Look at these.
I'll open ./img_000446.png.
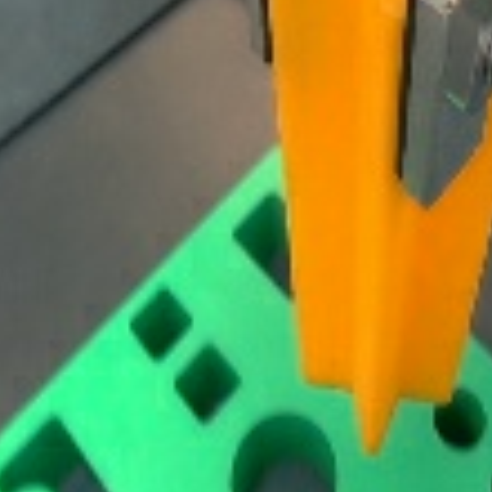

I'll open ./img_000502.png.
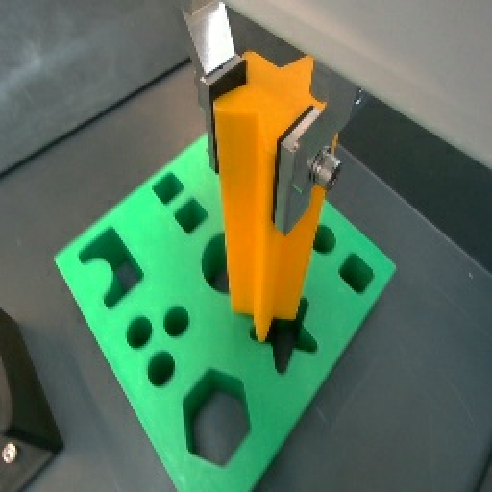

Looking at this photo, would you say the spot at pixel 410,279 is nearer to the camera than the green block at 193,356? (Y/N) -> N
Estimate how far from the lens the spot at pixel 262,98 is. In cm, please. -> 12.8 cm
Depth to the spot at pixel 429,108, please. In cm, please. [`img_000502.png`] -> 6.7 cm
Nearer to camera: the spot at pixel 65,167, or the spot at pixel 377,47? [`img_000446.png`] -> the spot at pixel 377,47
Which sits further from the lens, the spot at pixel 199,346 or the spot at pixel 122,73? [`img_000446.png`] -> the spot at pixel 122,73
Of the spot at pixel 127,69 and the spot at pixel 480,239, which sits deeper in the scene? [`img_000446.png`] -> the spot at pixel 127,69
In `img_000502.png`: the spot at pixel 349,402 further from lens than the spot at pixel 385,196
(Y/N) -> N
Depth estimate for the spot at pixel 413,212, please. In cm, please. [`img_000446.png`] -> 15.7 cm
